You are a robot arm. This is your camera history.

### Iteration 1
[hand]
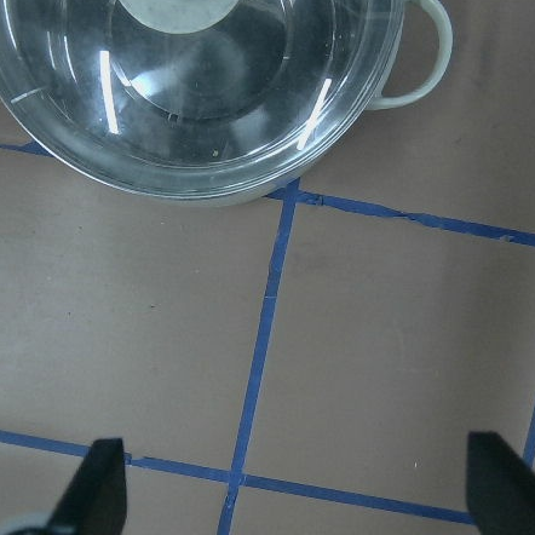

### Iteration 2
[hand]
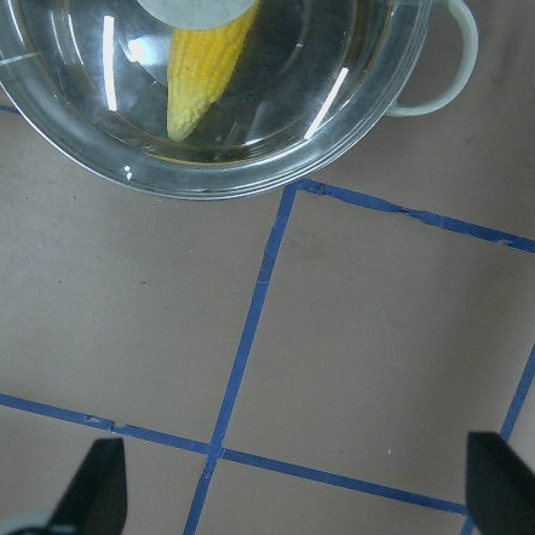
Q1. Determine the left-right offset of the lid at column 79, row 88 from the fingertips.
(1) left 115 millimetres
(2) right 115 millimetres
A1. 1

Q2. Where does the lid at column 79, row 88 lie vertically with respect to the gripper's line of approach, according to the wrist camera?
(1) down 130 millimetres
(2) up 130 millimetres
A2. 2

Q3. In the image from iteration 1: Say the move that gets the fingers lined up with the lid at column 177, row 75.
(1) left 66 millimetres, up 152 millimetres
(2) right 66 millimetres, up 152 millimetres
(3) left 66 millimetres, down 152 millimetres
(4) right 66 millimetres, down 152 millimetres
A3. 1

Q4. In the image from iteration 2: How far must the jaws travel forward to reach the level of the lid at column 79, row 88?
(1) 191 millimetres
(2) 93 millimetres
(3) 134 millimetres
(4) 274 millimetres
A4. 1

